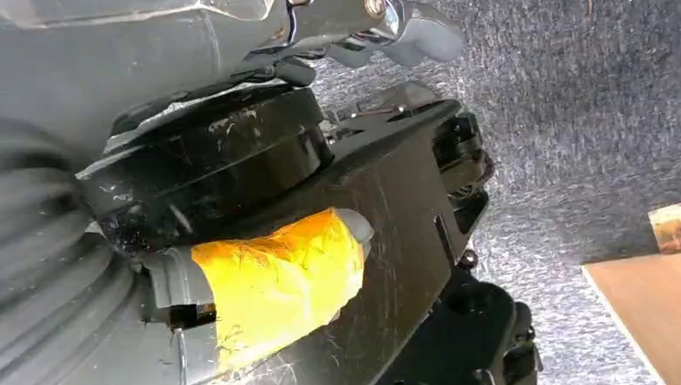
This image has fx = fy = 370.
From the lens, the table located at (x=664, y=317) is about 28.4 in away.
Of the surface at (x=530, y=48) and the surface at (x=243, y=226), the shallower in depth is the surface at (x=243, y=226).
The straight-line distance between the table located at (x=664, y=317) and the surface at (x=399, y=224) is 32.5 in.
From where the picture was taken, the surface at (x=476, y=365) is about 13.2 in away.
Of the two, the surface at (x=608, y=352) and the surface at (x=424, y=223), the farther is the surface at (x=608, y=352).
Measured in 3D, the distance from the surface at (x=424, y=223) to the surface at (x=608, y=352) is 45.5 in.
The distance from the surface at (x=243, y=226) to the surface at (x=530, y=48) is 33.1 in.
